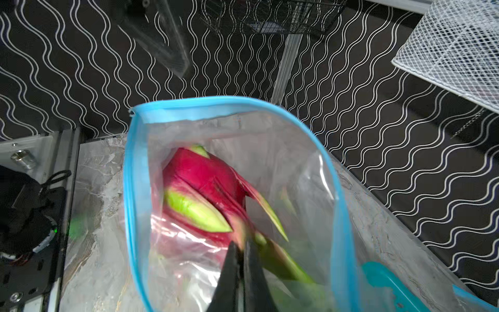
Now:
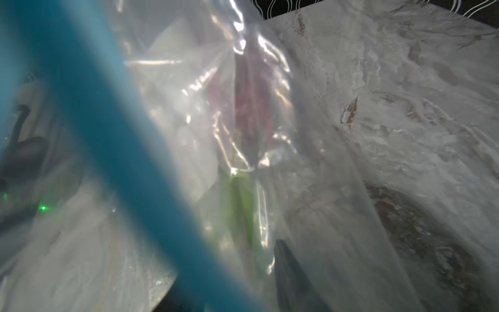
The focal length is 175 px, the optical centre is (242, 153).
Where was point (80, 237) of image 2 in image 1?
[107, 253]
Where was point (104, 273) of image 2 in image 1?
[127, 270]
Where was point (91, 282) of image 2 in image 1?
[119, 275]
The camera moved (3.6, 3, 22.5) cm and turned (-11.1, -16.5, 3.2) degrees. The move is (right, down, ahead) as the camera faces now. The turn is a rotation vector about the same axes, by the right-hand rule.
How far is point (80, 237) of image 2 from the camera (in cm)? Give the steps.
Same point in image 1: (107, 253)
Lens distortion: small, but non-square pixels can throw off triangulation
Estimated depth ≈ 18.5 cm
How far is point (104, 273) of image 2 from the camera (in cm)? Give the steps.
Same point in image 1: (127, 270)
Lens distortion: small, but non-square pixels can throw off triangulation
Estimated depth ≈ 16.5 cm
